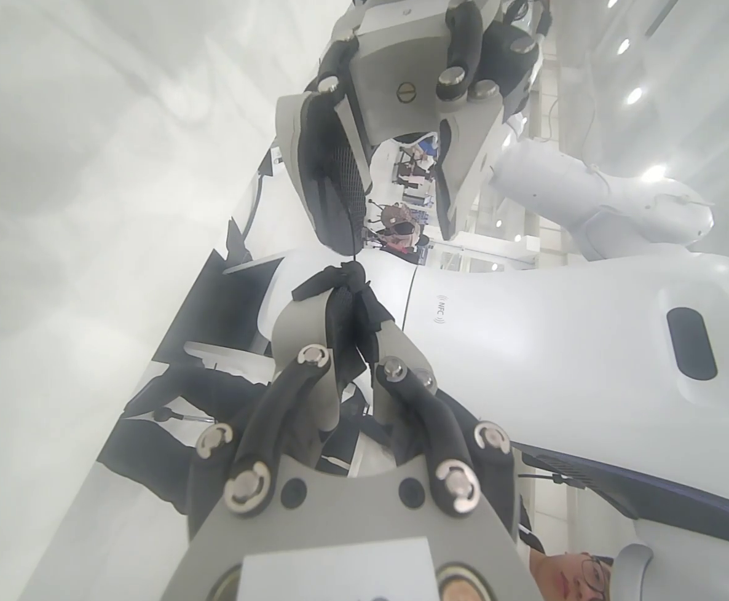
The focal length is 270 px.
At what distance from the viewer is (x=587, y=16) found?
440.9cm

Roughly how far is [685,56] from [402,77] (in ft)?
20.572

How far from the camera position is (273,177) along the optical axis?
1.653 m

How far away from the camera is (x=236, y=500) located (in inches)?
2.25

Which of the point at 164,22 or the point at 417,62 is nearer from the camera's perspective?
the point at 417,62

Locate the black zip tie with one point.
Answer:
(350, 281)

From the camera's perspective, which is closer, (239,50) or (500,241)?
(239,50)

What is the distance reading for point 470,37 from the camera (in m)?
0.092

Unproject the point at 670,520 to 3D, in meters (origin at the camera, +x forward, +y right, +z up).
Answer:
(0.272, 0.296, -0.213)

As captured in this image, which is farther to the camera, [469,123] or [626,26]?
[626,26]

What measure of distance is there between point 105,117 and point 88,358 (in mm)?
164

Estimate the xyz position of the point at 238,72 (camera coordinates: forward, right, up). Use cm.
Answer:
(26.7, -12.5, 22.6)

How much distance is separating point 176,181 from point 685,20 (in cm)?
650.1

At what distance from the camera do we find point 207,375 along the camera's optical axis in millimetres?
874

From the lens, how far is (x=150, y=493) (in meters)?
1.241

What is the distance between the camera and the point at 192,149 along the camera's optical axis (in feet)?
0.778

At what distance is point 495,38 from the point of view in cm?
9.9

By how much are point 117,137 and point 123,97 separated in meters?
0.026
